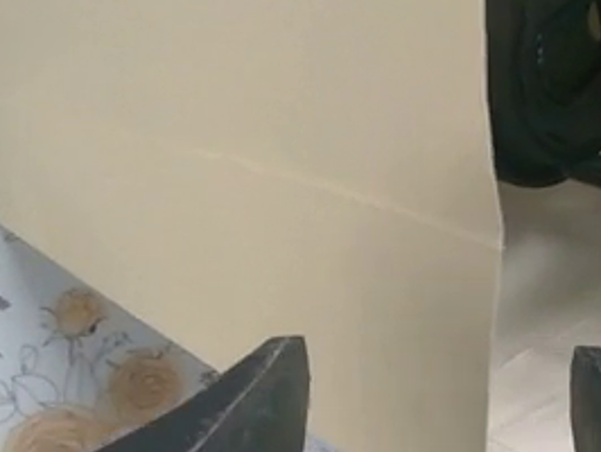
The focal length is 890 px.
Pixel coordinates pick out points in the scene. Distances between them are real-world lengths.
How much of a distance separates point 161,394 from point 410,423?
8.40 inches

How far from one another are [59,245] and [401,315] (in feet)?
0.545

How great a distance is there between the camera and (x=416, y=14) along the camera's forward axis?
0.137m

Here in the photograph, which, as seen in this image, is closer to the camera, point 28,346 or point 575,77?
point 575,77

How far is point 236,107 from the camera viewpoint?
186 mm

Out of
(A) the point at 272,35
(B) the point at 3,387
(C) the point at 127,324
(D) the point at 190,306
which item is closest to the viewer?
(A) the point at 272,35

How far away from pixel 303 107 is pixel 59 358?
8.71 inches

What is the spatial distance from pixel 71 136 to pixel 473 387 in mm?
155

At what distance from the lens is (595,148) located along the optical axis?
27.8 centimetres

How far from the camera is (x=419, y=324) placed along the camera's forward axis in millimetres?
158

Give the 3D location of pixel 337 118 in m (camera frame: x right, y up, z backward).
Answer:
(0.007, 0.019, -0.160)

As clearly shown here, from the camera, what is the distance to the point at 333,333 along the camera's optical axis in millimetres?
181

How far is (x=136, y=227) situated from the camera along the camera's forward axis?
0.800 feet

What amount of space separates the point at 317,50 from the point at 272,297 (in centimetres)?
6.0

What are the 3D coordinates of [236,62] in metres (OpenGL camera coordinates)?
(-0.012, 0.032, -0.181)

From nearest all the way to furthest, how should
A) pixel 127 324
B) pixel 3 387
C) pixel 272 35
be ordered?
pixel 272 35 → pixel 3 387 → pixel 127 324

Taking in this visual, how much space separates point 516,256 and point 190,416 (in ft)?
0.619

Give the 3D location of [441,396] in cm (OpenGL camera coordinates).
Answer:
(2.5, -3.1, -15.8)

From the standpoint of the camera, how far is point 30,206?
31.4cm

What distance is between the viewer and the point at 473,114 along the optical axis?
13.3 centimetres

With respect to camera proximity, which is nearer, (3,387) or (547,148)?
(547,148)

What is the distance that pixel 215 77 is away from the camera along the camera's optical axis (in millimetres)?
189

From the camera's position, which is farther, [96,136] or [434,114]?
[96,136]
